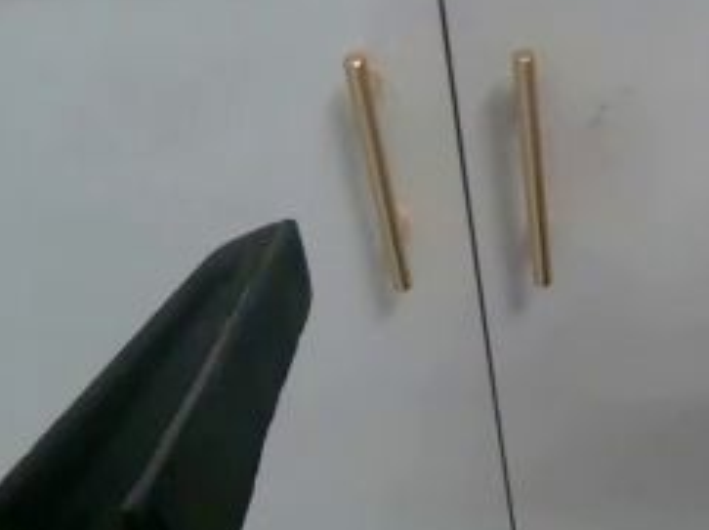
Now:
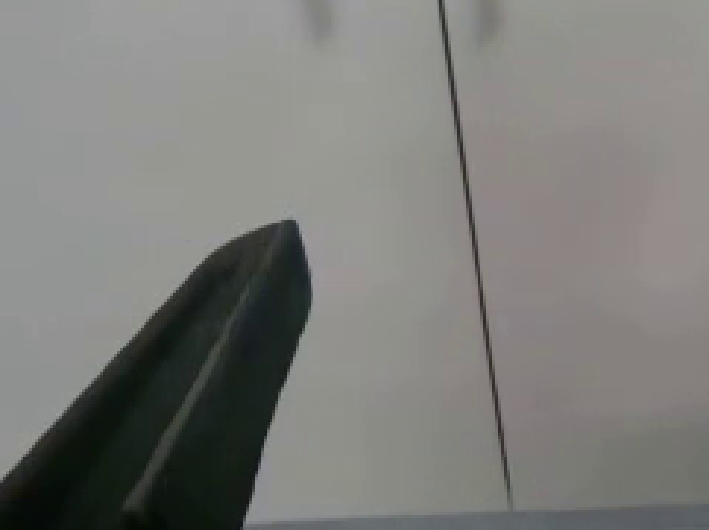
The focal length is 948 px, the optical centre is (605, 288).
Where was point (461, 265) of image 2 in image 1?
[491, 461]
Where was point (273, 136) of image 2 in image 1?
[342, 379]
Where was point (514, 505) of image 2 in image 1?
out of view
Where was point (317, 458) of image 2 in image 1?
out of view
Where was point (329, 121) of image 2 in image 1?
[388, 369]
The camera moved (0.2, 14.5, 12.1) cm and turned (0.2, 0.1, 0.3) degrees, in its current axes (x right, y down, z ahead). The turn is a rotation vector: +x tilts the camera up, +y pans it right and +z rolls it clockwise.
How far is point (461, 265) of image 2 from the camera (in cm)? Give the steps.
In image 1: (491, 461)
Lens distortion: small
Without the rotation = (491, 461) rotated by (-0.2, -0.1, -0.3) degrees = (490, 465)
Parallax in y = 465 − 265 = 200 px
Pixels from centre = 465 − 288 = 177 px
Depth = (focal length × move down − pixels from centre × move ahead) ÷ parallax = (948 × 14.5 − 177 × 12.1) ÷ 200 = (13746 − 2141.7) ÷ 200 = 11604.3 ÷ 200 = 58.0 cm
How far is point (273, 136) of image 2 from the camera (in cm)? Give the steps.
In image 1: (342, 379)
Lens distortion: small
Without the rotation = (342, 379) rotated by (-0.2, -0.1, -0.3) degrees = (341, 384)
Parallax in y = 384 − 136 = 248 px
Pixels from centre = 384 − 288 = 96 px
Depth = (focal length × move down − pixels from centre × move ahead) ÷ parallax = (948 × 14.5 − 96 × 12.1) ÷ 248 = (13746 − 1161.6) ÷ 248 = 12584.4 ÷ 248 = 50.7 cm
